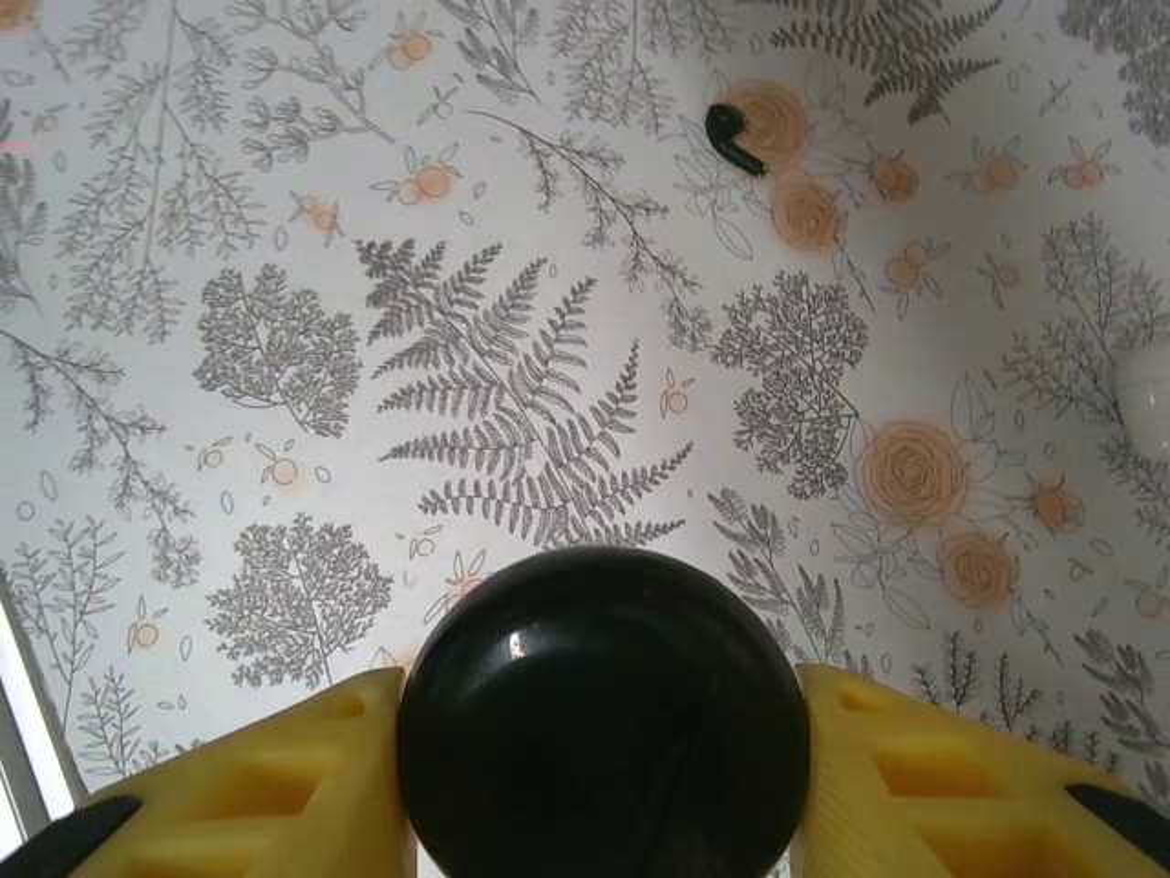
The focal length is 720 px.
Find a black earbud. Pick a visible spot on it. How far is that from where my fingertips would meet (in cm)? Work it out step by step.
Where the fingertips would meet: at (599, 710), depth ≈ 9.3 cm
Black earbud: at (728, 132), depth ≈ 27.9 cm
Forward = object depth - fingertip depth = 27.9 - 9.3 = 18.6 cm
Right of the fingertips ≈ 5.3 cm
Down from the fingertips ≈ -15.5 cm
Straight-line distance = √(forward² + right² + down²) = √(18.6² + 5.3² + (-15.5)²) = 24.8 cm
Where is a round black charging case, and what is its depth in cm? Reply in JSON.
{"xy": [604, 723], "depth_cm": 7.4}
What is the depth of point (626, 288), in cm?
27.0
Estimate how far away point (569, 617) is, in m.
0.07
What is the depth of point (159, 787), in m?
0.07
